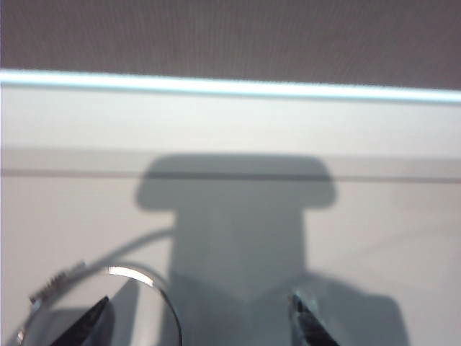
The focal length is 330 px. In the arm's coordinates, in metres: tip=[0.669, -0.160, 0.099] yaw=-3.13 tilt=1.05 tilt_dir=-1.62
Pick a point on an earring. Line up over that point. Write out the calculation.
Earring: pixel (132, 272)
Spot straight below the gripper: (202, 313)
Error right in the image: about -0.030 m
Error up in the image: about 0.015 m
Image right, in the arm's axes = (cos(yaw), sin(yaw)) = (cos(-3.13), sin(-3.13)) = (-1.000, -0.012)
Image up, in the arm's axes = (-sin(yaw), cos(yaw)) = (0.012, -1.000)
Move = error right * image right + error up * image up = -0.030 * (-1.000, -0.012) + 0.015 * (0.012, -1.000) = (0.030, -0.015) m
New position = tip + move = (0.669, -0.160) + (0.030, -0.015) = (0.699, -0.175) m
Length of the move = sqrt(0.030^2 + (-0.015)^2) = 0.034 m
Already lined up (within 0.02 m)? 0.034 >= 0.02, so no
